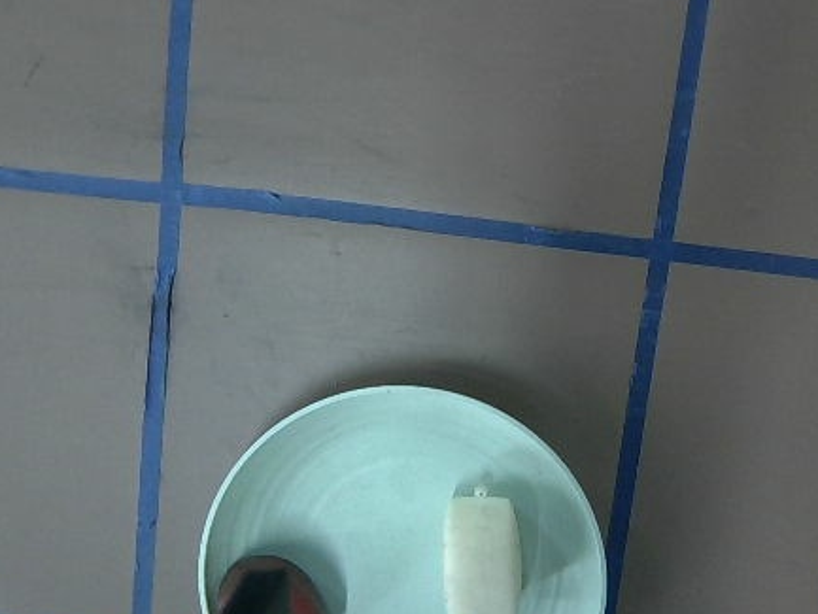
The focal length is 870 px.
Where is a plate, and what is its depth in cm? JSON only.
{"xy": [340, 490], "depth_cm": 44.5}
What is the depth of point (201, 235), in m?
0.431
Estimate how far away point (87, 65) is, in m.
0.421
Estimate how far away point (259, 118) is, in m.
0.424
